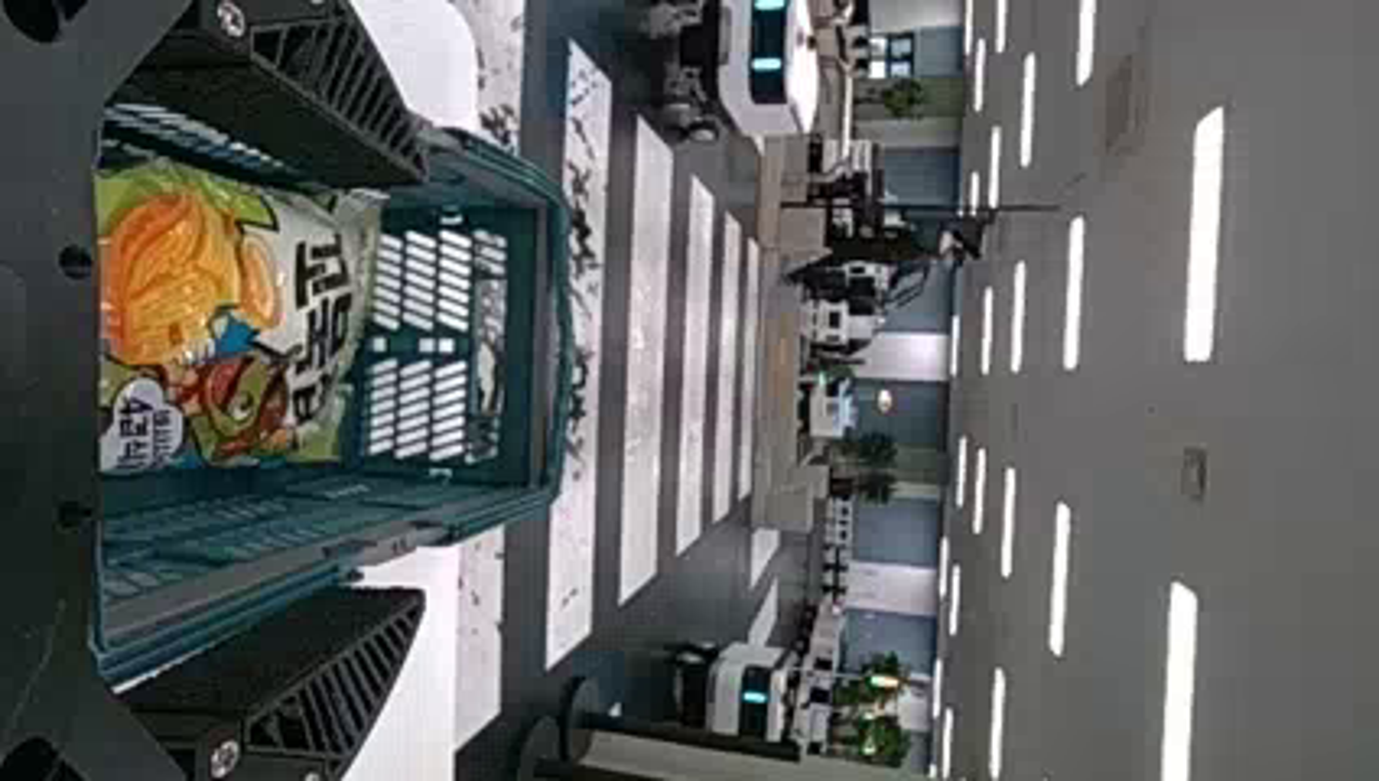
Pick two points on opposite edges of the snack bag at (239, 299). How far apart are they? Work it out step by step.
Actual size ≈ 14.3 cm
Endpoints: (238, 182), (242, 462)
Apparent size = √((242 − 238)² + (462 − 182)²) = 280 px
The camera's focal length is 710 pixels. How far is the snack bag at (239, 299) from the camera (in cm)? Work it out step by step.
Distance from the camera = focal length × actual size / apparent size = 710 × 14.3 / 280 = 36.3 cm
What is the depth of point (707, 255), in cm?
451.9
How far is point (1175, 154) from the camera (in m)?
3.98
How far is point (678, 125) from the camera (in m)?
3.77
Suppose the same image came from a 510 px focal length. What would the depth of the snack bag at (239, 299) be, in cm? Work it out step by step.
Distance from the camera = focal length × actual size / apparent size = 510 × 14.3 / 280 = 26.0 cm
